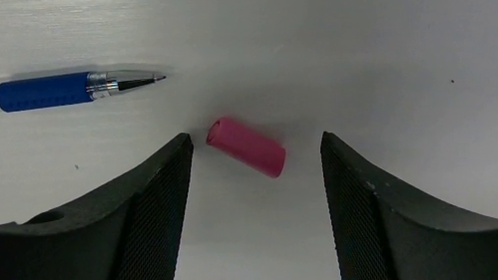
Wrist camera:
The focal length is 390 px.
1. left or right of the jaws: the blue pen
Left.
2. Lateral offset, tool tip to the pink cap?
0.2 inches to the left.
